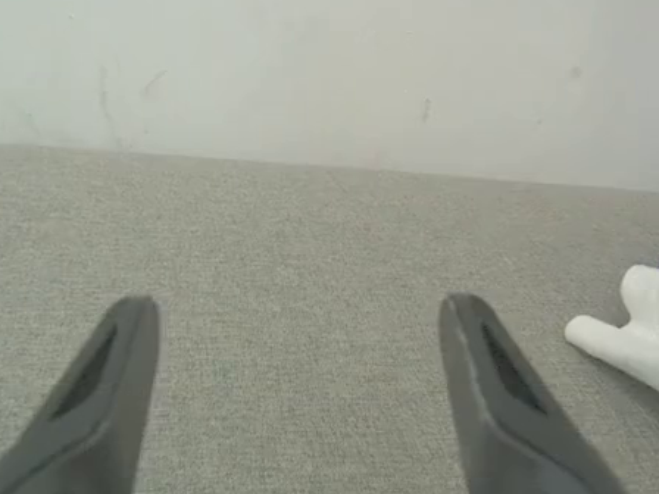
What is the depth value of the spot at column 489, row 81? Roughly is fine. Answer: Approx. 24 in
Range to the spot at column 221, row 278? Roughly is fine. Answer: Approx. 12 in
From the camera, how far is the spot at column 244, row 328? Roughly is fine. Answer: Approx. 11 in
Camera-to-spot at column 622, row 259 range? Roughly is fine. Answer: Approx. 15 in
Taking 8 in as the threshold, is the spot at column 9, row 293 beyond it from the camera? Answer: Yes
